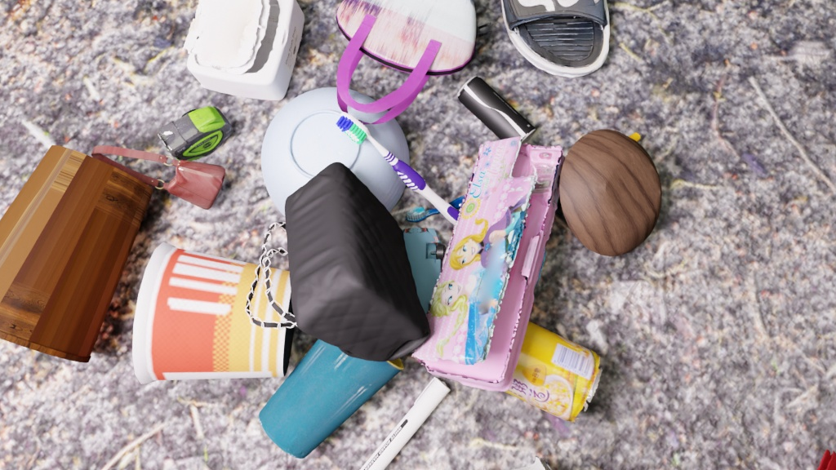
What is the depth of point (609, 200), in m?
0.671
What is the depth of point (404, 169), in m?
0.688
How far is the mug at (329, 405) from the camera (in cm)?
67.7
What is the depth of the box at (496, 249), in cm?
65.5
